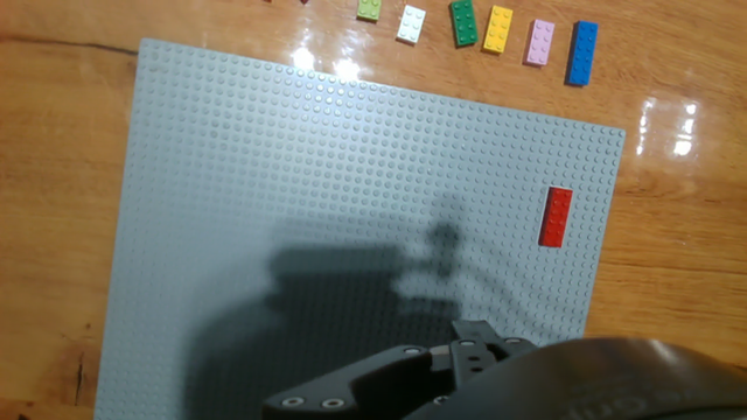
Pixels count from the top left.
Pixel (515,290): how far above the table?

0.0 centimeters

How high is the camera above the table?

41.4 centimeters

